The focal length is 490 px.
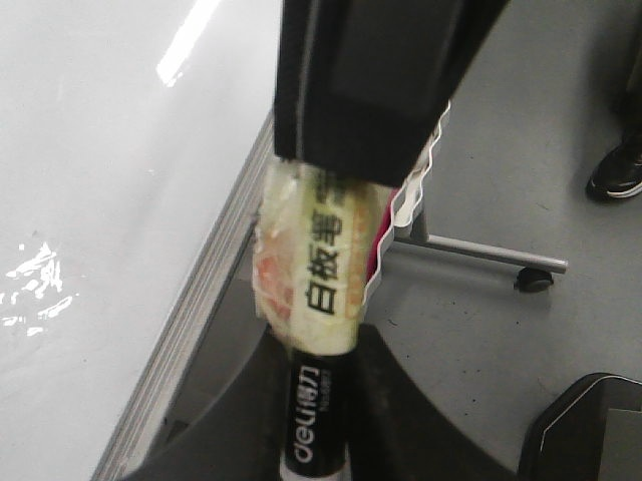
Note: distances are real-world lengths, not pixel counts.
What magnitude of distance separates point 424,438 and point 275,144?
0.061 m

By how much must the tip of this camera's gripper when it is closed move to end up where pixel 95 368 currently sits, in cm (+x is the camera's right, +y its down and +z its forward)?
(-9.8, 3.1, 10.0)

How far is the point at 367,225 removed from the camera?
0.098 metres

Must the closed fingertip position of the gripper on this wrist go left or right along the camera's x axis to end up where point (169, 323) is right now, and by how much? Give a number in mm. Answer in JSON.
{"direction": "left", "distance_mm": 72}

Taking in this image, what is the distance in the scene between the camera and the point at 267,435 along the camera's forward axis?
0.232 feet

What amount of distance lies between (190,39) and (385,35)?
0.214m

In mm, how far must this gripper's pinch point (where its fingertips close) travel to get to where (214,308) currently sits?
138

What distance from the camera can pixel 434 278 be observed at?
96.6 centimetres

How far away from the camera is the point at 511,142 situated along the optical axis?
3.308 ft

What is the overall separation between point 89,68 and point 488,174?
87.9 cm

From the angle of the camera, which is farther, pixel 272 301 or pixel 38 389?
pixel 38 389

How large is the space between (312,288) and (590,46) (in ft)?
3.825

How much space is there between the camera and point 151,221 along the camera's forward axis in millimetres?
238

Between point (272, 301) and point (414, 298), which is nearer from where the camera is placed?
point (272, 301)

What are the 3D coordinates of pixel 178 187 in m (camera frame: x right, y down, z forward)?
(-0.072, -0.016, 0.248)

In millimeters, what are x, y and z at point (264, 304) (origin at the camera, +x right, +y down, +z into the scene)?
(-13, 19, 110)

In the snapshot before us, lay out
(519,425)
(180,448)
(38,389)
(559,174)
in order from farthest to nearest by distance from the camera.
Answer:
(559,174) > (519,425) > (38,389) > (180,448)

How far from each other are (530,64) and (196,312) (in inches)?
40.45

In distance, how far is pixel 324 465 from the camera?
4.05 inches

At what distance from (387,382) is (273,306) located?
31mm

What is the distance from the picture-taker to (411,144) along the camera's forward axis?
0.274 ft

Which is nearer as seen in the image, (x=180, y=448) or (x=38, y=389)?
(x=180, y=448)

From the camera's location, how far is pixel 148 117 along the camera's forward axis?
0.814ft

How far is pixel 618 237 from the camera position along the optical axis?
96.0 centimetres

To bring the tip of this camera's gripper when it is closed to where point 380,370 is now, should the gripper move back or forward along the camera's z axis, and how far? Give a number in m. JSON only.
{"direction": "back", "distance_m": 0.025}

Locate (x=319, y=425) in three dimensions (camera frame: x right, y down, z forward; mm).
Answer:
(0, 41, 100)

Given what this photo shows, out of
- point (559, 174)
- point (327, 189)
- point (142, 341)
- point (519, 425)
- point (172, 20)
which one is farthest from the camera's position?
point (559, 174)
